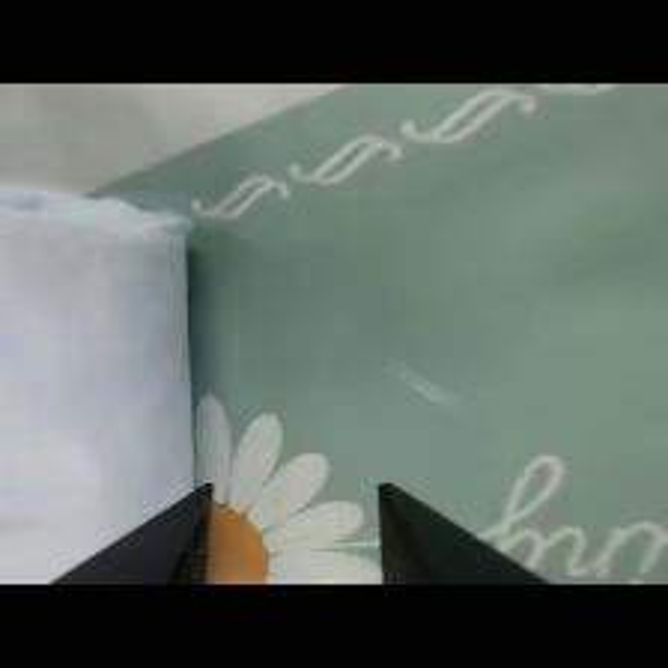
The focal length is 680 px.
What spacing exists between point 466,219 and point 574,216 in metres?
0.03

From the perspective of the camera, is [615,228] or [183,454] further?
[183,454]

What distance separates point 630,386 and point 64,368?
18.4 centimetres

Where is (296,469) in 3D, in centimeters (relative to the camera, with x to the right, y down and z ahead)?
(0.2, 3.4, 23.5)

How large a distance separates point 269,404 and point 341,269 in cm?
5.4

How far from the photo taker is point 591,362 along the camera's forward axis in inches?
7.18

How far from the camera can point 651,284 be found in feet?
0.56

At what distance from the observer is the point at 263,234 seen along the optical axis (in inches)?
8.40

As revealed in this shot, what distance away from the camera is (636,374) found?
178mm

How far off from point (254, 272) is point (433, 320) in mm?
59

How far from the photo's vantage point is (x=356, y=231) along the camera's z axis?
200mm

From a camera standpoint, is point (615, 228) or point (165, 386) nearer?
point (615, 228)

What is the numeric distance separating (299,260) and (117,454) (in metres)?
0.10

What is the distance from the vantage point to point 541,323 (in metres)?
0.18

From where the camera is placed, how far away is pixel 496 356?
0.632 feet

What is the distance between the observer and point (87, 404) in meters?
0.25

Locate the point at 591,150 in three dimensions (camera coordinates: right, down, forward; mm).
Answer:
(74, -54, 169)

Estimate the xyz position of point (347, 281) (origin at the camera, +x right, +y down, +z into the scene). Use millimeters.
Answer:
(17, -27, 206)

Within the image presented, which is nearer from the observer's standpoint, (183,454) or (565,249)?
(565,249)

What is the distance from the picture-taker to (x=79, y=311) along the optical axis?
239 mm

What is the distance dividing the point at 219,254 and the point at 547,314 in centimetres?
10.2
